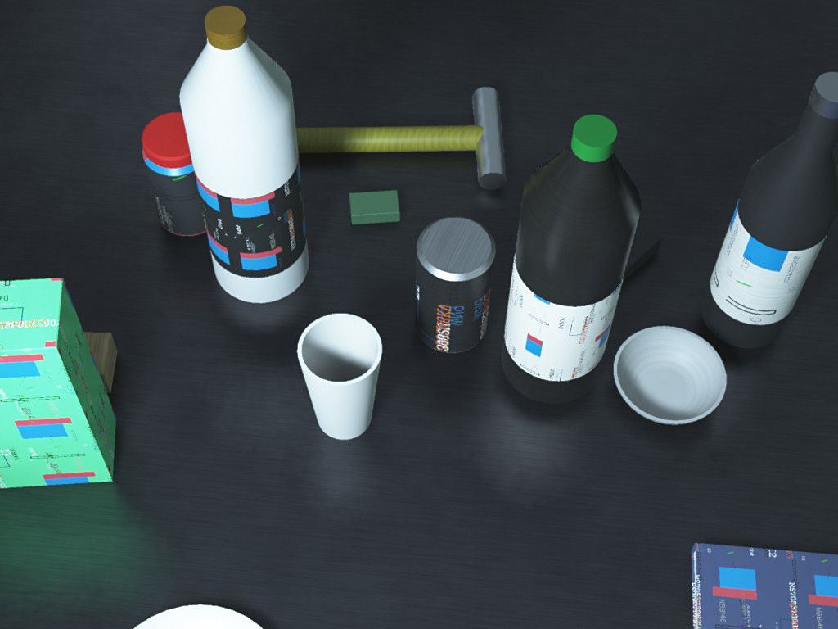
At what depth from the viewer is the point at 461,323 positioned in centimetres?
112.1

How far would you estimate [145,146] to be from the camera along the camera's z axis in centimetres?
114.2

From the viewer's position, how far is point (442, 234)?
1086 mm

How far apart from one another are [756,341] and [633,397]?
5.03 inches

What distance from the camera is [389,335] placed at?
46.25 inches

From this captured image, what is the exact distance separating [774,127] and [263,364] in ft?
1.88

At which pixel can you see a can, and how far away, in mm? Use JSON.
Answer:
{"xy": [453, 283], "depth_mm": 1069}

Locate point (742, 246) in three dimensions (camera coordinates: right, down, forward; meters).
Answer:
(0.267, -0.056, 1.072)

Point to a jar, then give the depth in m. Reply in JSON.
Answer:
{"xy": [173, 175], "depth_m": 1.149}

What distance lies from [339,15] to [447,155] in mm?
223

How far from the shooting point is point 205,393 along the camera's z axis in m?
1.14

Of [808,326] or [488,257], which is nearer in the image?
[488,257]

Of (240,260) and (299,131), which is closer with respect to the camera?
(240,260)

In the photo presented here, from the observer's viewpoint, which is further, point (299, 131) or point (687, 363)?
point (299, 131)

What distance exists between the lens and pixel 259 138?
1.01 m

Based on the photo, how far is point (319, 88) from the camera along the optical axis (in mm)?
1336

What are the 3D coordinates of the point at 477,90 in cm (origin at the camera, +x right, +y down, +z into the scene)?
(5.9, -22.5, 130.6)

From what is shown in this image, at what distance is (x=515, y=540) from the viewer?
1.07 meters

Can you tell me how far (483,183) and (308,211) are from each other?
17.1cm
